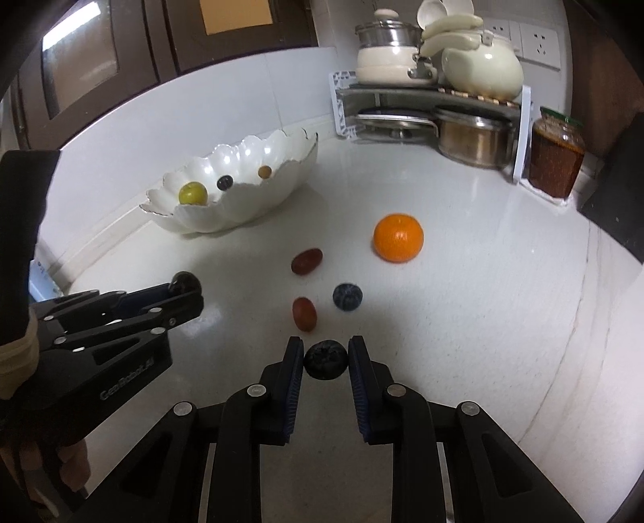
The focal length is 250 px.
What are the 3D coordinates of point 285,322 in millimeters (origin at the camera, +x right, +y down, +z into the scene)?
(-31, 36, 190)

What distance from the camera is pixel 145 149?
0.332m

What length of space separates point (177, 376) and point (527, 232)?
389 millimetres

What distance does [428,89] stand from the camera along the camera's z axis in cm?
32.3

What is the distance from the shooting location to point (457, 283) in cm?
19.0

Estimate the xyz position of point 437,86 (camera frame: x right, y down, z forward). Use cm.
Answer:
(20.8, -35.4, 32.6)

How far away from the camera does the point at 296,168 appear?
26.5 cm

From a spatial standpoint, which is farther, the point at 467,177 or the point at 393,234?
the point at 467,177

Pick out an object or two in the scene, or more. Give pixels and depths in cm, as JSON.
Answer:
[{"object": "metal rack", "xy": [435, 97], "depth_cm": 30.0}, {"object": "blueberry", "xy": [325, 359], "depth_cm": 11.0}]

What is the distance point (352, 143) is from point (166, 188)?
1.296ft

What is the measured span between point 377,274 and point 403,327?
5.6 centimetres

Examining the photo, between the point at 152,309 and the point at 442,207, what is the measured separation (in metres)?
0.306

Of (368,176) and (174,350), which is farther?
(368,176)

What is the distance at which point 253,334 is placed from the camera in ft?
0.610

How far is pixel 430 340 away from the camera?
6.29 inches

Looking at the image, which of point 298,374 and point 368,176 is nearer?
point 298,374

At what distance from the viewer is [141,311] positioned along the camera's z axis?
4.44 inches

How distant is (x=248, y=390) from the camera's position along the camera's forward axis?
7.7cm
